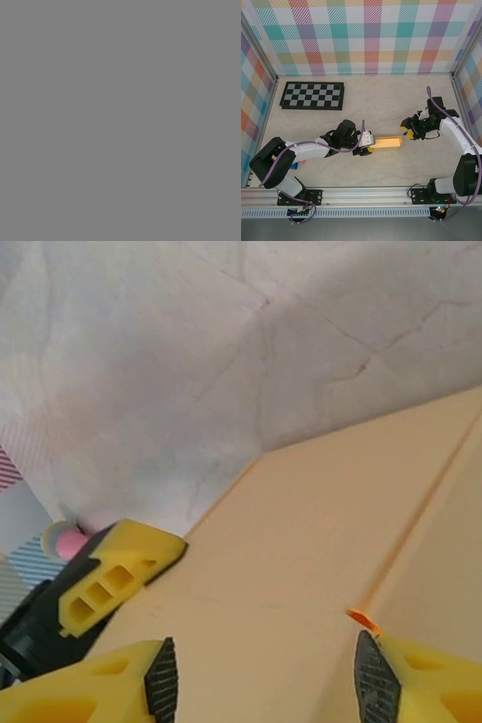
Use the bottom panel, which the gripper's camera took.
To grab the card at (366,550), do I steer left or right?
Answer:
Right.
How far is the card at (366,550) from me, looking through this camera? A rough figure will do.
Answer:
13 cm.
